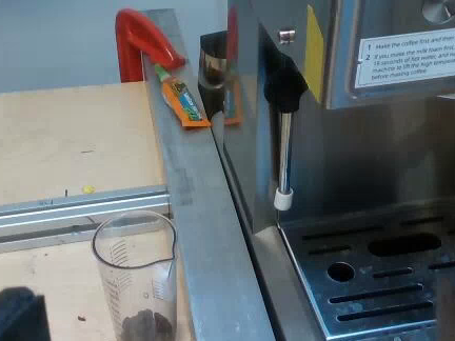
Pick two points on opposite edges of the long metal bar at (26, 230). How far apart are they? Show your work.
Real size ≈ 3.7 cm
Opposite edges: (23, 204), (29, 247)
Size in pixels = sqrt((29 - 23)^2 + (247 - 204)^2) = 43 px
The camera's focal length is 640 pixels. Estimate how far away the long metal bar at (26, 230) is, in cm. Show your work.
Depth = focal length * real size / size in pixels = 640 * 3.7 / 43 = 55.1 cm
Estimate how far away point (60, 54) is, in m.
1.235
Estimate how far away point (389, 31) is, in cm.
28.1
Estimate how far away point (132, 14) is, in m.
0.713
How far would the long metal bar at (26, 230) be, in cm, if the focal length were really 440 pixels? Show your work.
Depth = focal length * real size / size in pixels = 440 * 3.7 / 43 = 37.9 cm
